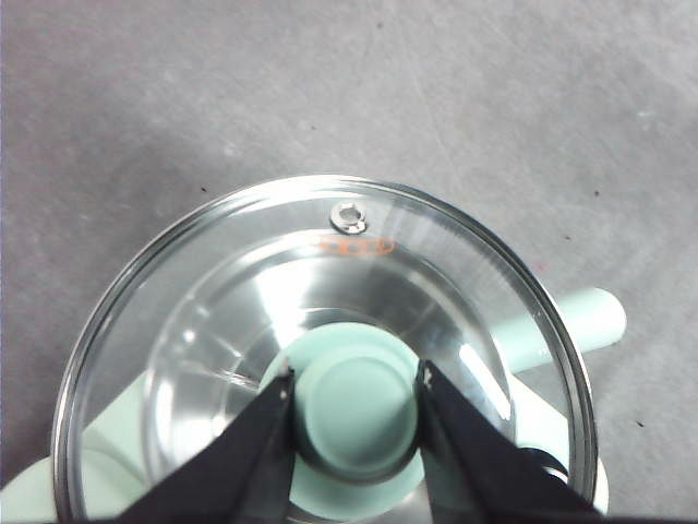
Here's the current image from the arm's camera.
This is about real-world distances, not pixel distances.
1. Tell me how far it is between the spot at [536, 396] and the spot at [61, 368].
307 millimetres.
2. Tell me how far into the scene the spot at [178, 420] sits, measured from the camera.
163 millimetres.
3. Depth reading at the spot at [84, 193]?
370 millimetres.
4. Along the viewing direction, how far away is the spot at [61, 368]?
329 millimetres.
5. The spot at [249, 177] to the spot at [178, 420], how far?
258 millimetres.
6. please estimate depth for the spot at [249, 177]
390 millimetres.
